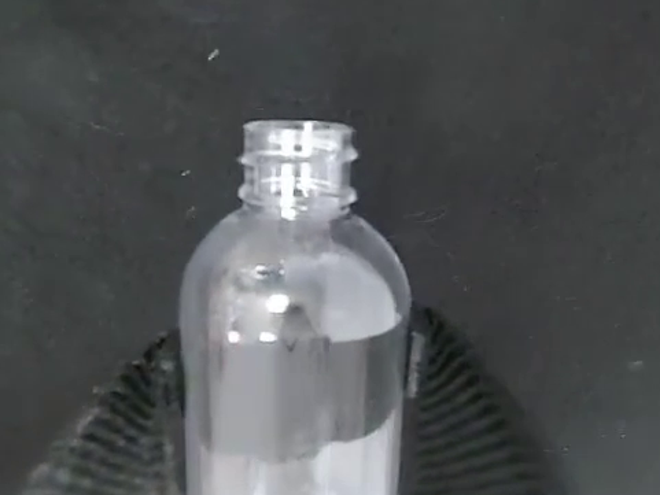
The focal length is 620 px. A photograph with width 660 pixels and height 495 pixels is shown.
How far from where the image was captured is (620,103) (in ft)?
0.51

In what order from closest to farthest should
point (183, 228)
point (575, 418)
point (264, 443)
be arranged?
point (264, 443)
point (183, 228)
point (575, 418)

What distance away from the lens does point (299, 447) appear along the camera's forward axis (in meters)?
0.11

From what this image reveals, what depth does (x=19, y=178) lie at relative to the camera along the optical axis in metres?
0.13

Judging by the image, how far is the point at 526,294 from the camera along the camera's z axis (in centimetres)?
16.4

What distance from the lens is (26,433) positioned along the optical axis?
5.72 inches

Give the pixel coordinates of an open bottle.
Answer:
(290, 265)

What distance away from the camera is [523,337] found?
0.551 ft

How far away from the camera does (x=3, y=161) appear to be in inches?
5.00

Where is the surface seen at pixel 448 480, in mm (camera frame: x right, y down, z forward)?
(17, 33, 89)

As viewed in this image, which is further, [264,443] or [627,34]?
[627,34]

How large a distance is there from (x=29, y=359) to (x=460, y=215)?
10.6 centimetres

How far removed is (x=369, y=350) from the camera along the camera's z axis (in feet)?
0.38

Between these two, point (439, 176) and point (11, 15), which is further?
point (439, 176)

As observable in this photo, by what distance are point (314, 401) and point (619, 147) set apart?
0.10 meters

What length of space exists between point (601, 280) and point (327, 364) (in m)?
0.09

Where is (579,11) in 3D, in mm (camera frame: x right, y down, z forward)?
(57, -54, 145)

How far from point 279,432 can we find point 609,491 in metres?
0.13
